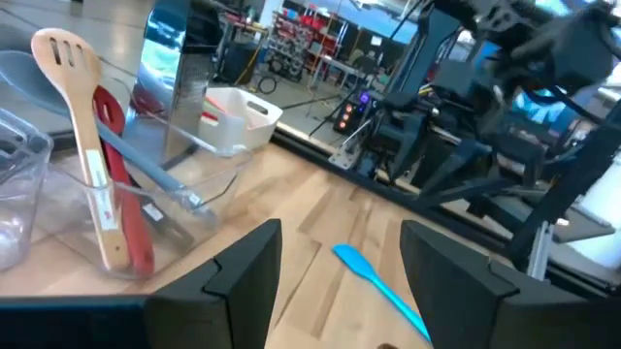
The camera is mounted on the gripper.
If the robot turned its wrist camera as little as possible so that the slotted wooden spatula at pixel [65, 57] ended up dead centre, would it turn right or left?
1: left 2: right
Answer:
1
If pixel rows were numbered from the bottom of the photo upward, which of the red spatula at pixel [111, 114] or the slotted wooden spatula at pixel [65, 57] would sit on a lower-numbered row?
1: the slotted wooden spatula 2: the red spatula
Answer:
2
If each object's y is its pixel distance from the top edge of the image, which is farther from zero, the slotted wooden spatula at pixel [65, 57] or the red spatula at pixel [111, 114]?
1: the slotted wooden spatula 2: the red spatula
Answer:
2
